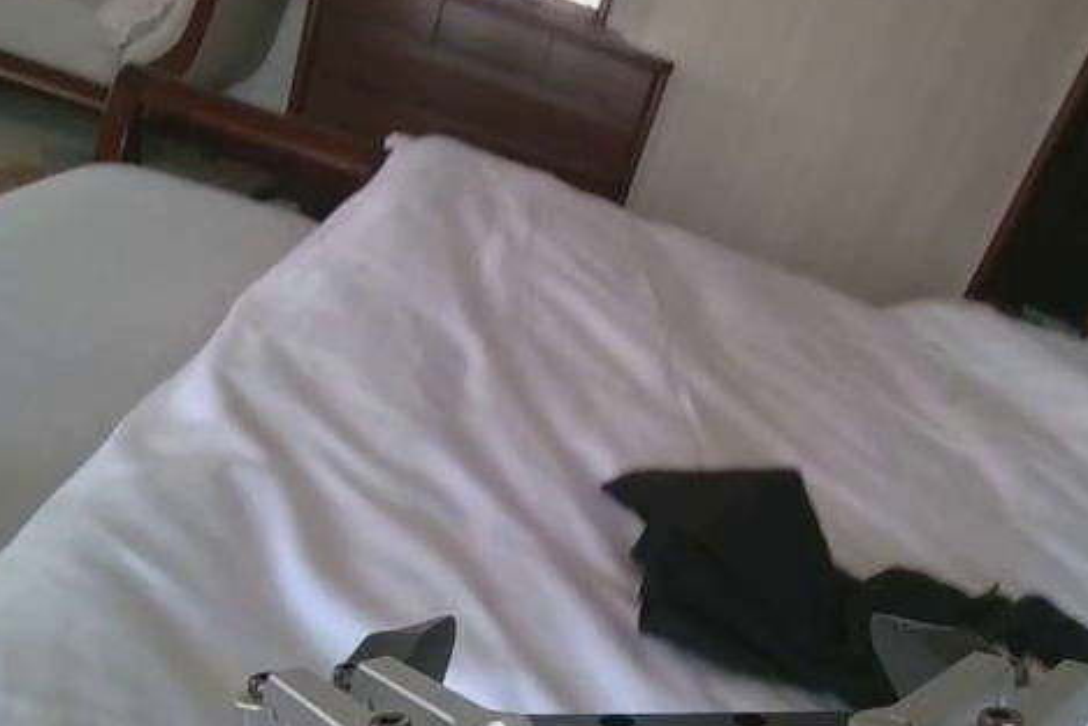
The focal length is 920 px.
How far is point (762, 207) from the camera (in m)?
3.639
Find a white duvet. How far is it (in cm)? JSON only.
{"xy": [388, 441], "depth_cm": 59.4}
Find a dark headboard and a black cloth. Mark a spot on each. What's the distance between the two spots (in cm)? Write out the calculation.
Dark headboard: at (414, 47), depth ≈ 287.9 cm
Black cloth: at (743, 585), depth ≈ 54.9 cm
Difference in the image plane ≈ 147.7 cm
Depth difference = 287.9 - 54.9 = 233.0 cm
Distance = √(difference in the image plane² + depth difference²) = √(147.7² + 233.0²) = 275.9 cm
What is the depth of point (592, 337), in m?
0.944
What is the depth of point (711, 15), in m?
3.341
